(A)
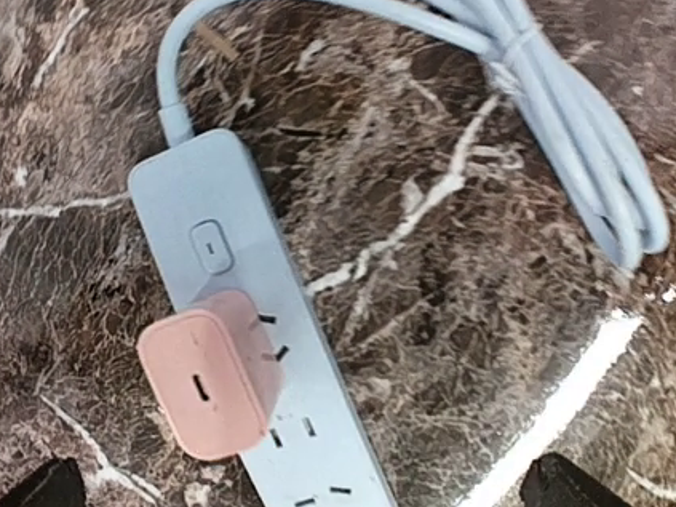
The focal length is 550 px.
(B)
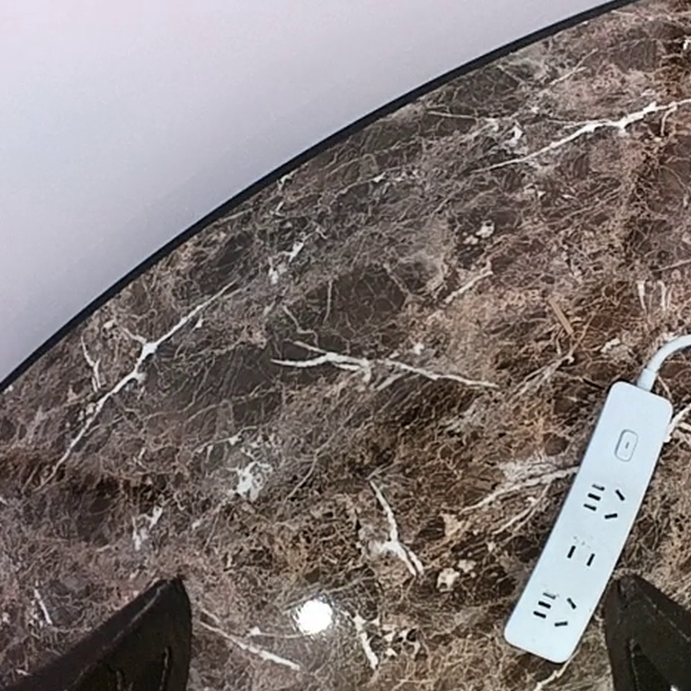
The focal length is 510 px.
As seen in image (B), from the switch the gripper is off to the left.
